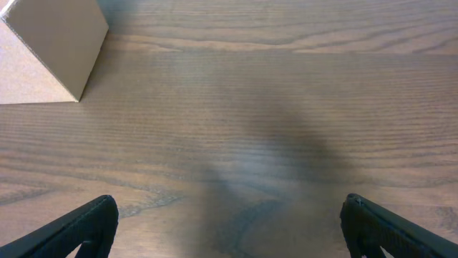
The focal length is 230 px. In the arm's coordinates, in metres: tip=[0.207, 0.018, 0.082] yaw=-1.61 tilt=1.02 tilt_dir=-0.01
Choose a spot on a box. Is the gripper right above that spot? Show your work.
Box: at (53, 29)
Where the gripper would land: (231, 244)
Gap right in the image ~ -0.164 m
Gap up in the image ~ 0.169 m
Image right, in the arm's axes = (cos(yaw), sin(yaw)) = (cos(-1.61), sin(-1.61)) = (-0.039, -0.999)
Image up, in the arm's axes = (-sin(yaw), cos(yaw)) = (0.999, -0.039)
Move = gap right * image right + gap up * image up = -0.164 * (-0.039, -0.999) + 0.169 * (0.999, -0.039) = (0.175, 0.157) m
Goal = tip + move = (0.207, 0.018) + (0.175, 0.157) = (0.382, 0.175) m
Length of the move = sqrt(0.175**2 + 0.157**2) = 0.235 m
Lined up (within 0.02 m)? 0.235 >= 0.02, so no
